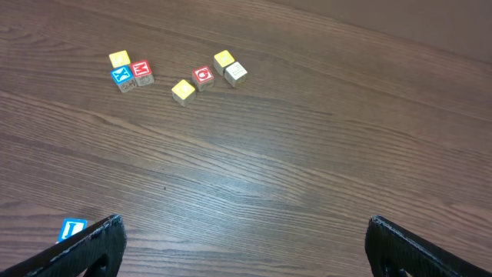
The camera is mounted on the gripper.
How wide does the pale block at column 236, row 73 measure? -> 37 mm
